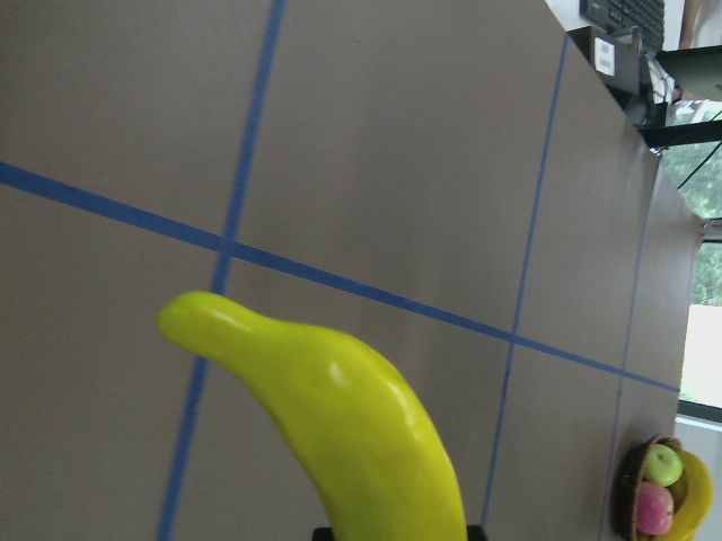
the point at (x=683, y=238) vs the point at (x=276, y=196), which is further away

The point at (x=683, y=238).

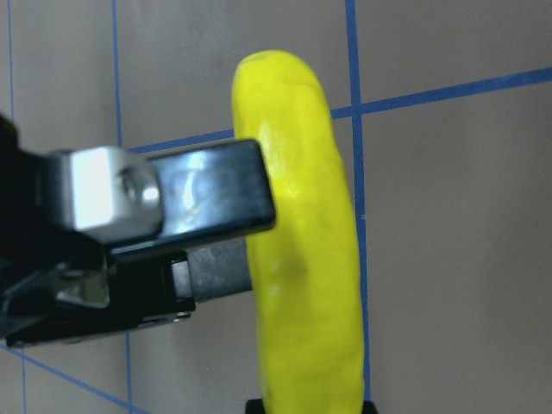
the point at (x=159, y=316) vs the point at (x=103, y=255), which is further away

The point at (x=159, y=316).

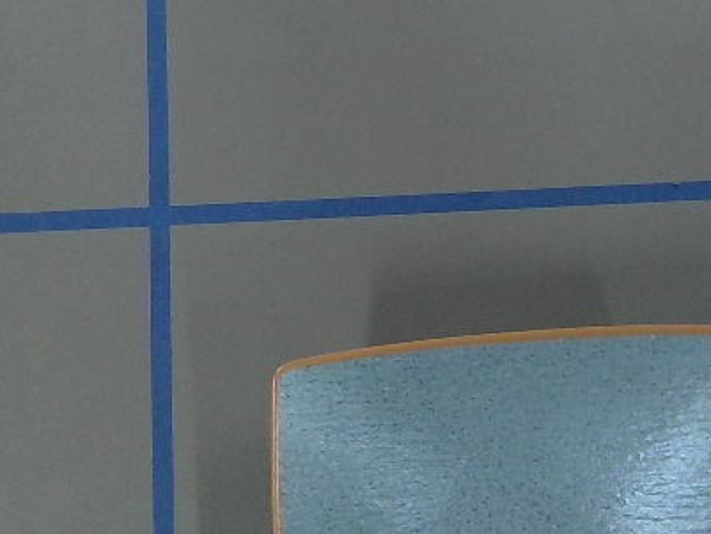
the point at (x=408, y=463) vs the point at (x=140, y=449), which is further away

The point at (x=140, y=449).

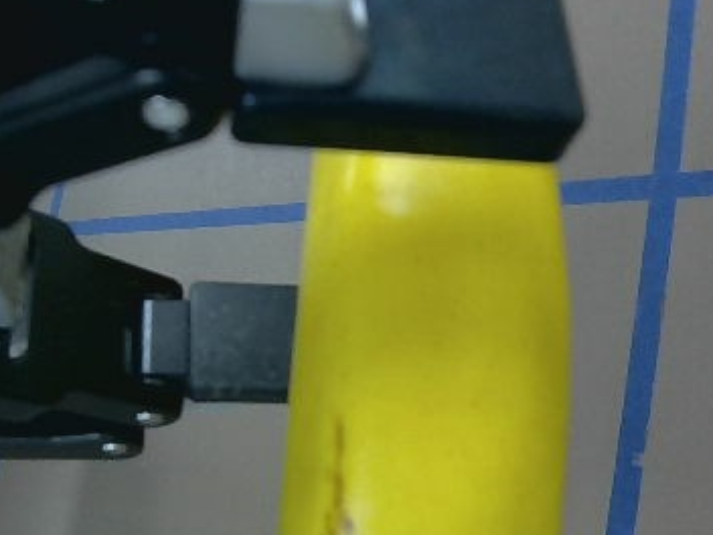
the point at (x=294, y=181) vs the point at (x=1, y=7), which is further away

The point at (x=294, y=181).

